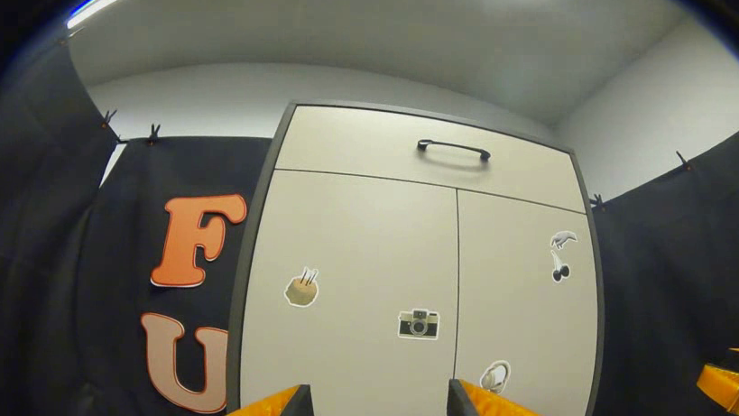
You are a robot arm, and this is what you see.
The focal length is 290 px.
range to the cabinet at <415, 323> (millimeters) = 296
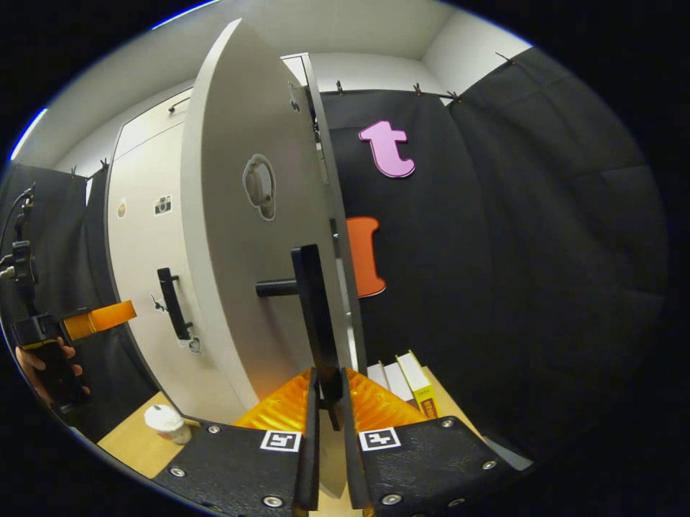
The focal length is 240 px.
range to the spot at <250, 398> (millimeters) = 109
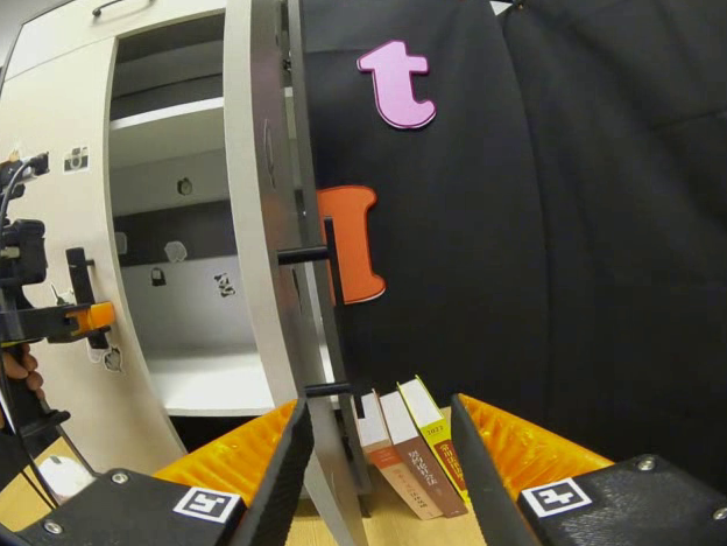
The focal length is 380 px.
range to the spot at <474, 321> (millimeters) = 899
